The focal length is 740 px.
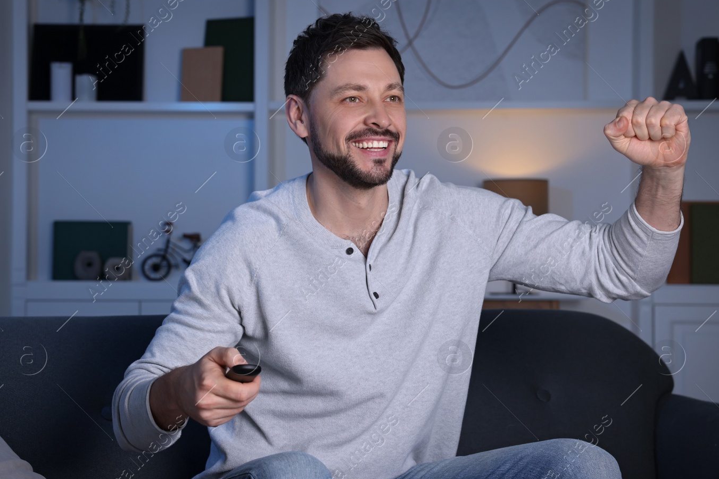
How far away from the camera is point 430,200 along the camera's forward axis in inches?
58.4

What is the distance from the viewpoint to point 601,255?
134 centimetres

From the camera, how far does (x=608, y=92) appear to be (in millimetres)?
3177

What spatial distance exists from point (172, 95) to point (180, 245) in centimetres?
67

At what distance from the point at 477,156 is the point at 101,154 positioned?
1648 mm

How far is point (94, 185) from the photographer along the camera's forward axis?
3.23 metres

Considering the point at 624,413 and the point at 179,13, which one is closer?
the point at 624,413

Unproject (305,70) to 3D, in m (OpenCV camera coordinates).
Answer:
(-0.12, -0.36, 1.57)

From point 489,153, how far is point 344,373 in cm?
212

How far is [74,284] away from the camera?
300 cm

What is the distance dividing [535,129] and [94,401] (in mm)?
2338

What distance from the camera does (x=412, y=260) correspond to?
139 centimetres

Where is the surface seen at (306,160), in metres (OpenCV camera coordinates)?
(-0.23, -0.34, 3.19)

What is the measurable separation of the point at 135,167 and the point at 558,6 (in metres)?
1.96

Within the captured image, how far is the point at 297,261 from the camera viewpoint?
135cm

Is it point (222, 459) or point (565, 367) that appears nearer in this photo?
point (222, 459)

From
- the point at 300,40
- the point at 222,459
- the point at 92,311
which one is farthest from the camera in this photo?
the point at 92,311

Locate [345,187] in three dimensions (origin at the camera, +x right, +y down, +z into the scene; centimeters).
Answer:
(-3, -10, 146)

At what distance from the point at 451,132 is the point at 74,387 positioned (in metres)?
2.15

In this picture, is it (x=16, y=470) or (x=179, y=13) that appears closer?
(x=16, y=470)

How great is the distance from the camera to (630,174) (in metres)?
3.21

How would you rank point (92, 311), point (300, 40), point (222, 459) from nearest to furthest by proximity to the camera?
1. point (222, 459)
2. point (300, 40)
3. point (92, 311)

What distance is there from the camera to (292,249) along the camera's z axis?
4.48 feet
